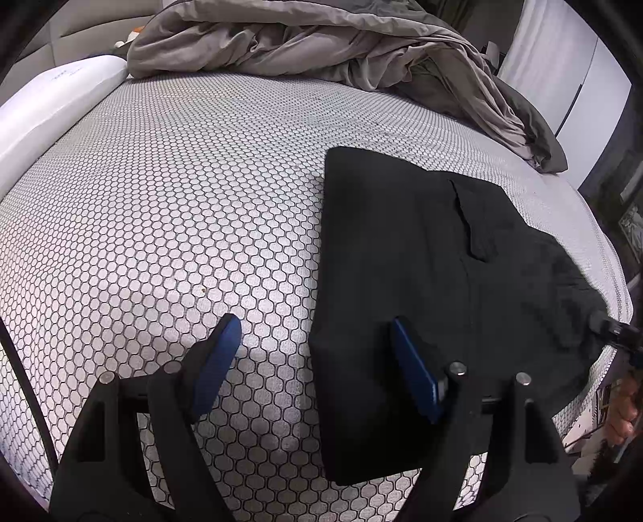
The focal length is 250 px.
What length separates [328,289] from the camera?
0.163 m

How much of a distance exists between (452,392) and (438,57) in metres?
0.803

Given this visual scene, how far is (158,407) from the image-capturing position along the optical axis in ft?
0.173

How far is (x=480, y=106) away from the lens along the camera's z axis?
0.567 m

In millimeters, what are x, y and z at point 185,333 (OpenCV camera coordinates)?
(-83, 51, 136)

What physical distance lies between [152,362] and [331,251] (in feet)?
0.483

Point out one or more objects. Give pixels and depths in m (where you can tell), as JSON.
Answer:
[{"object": "crumpled grey duvet", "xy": [321, 43], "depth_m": 0.437}, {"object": "honeycomb-patterned mattress", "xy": [160, 209]}, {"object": "white pillow", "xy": [52, 105]}, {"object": "black pants", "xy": [434, 273]}]

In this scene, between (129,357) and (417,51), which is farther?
(417,51)

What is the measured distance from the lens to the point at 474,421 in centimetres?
4.8

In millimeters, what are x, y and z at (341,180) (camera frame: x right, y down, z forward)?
(25, -70, 232)

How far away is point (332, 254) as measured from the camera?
181 mm

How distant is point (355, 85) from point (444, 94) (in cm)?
31.5

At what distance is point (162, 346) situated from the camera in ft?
0.414

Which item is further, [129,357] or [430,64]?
[430,64]

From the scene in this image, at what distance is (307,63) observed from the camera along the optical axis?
1.556ft

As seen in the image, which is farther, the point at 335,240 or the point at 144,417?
the point at 335,240

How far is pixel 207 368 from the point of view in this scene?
0.078m

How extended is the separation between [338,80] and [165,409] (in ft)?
2.405
